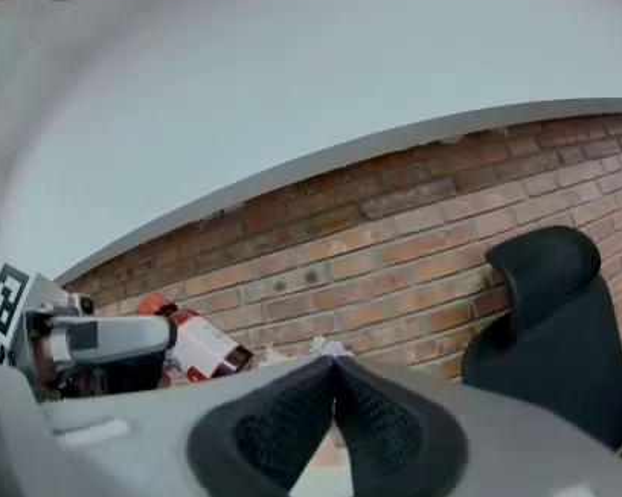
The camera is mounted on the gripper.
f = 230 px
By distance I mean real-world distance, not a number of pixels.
| d(the spot at pixel (317, 89), the spot at pixel (331, 37)) | 19.3 cm |
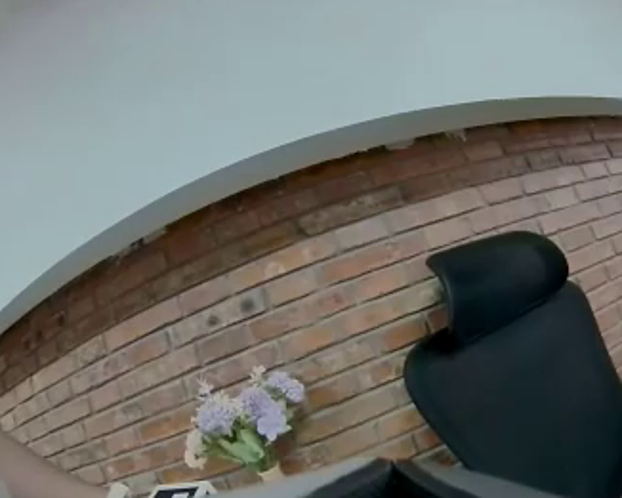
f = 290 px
| d(the spot at pixel (533, 378), the spot at pixel (262, 376)) | 50.6 cm |
